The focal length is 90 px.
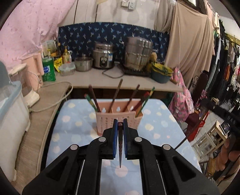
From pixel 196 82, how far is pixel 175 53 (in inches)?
24.08

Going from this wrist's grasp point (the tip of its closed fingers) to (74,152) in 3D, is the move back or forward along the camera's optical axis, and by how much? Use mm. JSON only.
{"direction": "back", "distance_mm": 76}

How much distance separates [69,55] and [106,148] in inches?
42.67

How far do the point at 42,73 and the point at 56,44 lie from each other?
2.341 feet

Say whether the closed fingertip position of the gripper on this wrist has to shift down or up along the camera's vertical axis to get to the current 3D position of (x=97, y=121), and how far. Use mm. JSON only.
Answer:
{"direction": "down", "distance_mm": 51}

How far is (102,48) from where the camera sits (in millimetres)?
772

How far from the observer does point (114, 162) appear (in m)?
0.283

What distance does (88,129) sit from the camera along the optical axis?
39.0 centimetres

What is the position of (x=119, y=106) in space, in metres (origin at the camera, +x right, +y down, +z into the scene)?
(-0.003, 0.037, 0.370)

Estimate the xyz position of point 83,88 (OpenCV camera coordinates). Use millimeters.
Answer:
(-284, -66, 671)

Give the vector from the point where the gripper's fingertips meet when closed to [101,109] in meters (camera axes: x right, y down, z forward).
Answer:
(-0.074, 0.013, 0.223)

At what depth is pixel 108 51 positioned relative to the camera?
0.802 m

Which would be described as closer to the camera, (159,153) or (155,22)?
(159,153)

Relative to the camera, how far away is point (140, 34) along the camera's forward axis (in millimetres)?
939

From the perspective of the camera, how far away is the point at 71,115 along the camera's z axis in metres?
0.433

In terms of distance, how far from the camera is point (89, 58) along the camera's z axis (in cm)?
80.3

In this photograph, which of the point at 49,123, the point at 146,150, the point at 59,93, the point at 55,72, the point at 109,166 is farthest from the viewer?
the point at 55,72

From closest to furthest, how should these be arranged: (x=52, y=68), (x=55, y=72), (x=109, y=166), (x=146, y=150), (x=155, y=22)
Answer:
(x=146, y=150)
(x=109, y=166)
(x=52, y=68)
(x=55, y=72)
(x=155, y=22)

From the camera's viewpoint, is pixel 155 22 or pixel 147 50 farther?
pixel 155 22

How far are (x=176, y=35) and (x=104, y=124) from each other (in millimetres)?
1315

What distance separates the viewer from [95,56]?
32.11 inches

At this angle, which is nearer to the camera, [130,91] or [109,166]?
[109,166]

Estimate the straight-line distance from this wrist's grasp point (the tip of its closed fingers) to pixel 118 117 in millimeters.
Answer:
185

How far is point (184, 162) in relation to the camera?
4.1cm

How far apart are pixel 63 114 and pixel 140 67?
75.6cm

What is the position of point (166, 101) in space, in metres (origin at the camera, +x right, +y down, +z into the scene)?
(0.577, 0.049, 1.044)

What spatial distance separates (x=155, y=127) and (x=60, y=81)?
2.262ft
